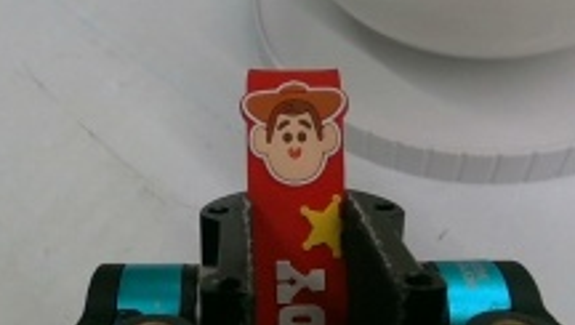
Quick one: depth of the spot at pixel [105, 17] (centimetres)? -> 26 centimetres
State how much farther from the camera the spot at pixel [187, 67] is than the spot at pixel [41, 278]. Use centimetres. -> 5 centimetres
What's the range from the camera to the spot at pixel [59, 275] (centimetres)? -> 19 centimetres
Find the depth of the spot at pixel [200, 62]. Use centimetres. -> 24 centimetres
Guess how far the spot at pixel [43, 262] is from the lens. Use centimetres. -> 19 centimetres
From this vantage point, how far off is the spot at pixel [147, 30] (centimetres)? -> 25 centimetres
